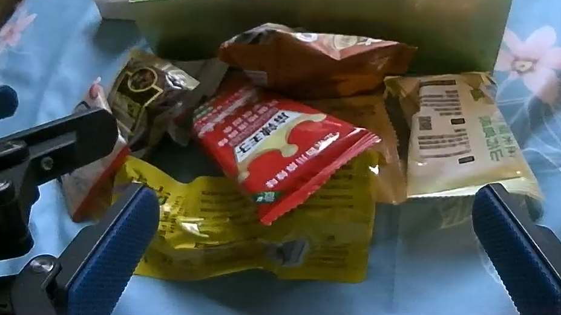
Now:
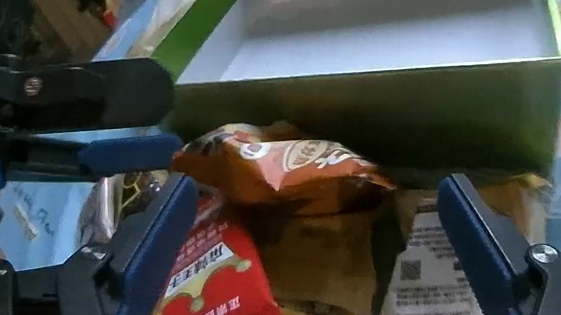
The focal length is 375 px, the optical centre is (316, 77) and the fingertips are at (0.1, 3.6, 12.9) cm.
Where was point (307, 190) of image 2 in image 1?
[351, 65]
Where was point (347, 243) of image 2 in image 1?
[371, 112]
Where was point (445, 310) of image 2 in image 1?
[451, 151]
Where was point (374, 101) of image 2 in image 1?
[367, 14]
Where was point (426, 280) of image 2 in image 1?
[435, 131]
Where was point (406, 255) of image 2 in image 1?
[420, 113]
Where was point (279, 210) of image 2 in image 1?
[310, 92]
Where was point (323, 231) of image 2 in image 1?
[347, 106]
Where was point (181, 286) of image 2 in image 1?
[256, 147]
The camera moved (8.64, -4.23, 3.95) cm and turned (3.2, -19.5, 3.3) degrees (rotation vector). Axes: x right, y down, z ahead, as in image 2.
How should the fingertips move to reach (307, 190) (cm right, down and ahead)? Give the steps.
Same point in image 1: (351, 65)
Lens distortion: small
Corrected for the turn = (351, 65) rotated by (-3.2, 19.5, -3.3) degrees = (489, 80)
Disparity in x = 489 − 307 = 182 px
Pixels from centre = 489 − 316 = 173 px
Depth = (focal length × move right − pixels from centre × move ahead) ÷ disparity = (375 × 8.64 − 173 × 3.95) ÷ 182 = (3240 − 683.35) ÷ 182 = 2556.65 ÷ 182 = 14.0 cm
Right of the camera ≈ -0.3 cm
Down from the camera ≈ 4.4 cm
Offset = (right, down, depth) − fingertips = (-0.3, 4.4, 14.0) − (0.1, 3.6, 12.9) = (-0.4, 0.8, 1.1) cm
Between the fingers? maybe
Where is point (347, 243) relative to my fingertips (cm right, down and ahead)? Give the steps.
Same point in image 1: (371, 112)
Lens distortion: large, but it mostly cancels out here
Corrected for the turn = (371, 112) rotated by (-3.2, 19.5, -3.3) degrees = (518, 131)
Disparity in x = 518 − 347 = 171 px
Pixels from centre = 518 − 316 = 202 px
Depth = (focal length × move right − pixels from centre × move ahead) ÷ disparity = (375 × 8.64 − 202 × 3.95) ÷ 171 = (3240 − 797.9) ÷ 171 = 2442.1 ÷ 171 = 14.3 cm
Right of the camera ≈ 1.3 cm
Down from the camera ≈ 6.8 cm
Offset = (right, down, depth) − fingertips = (1.3, 6.8, 14.3) − (0.1, 3.6, 12.9) = (1.2, 3.2, 1.4) cm
Between the fingers? no
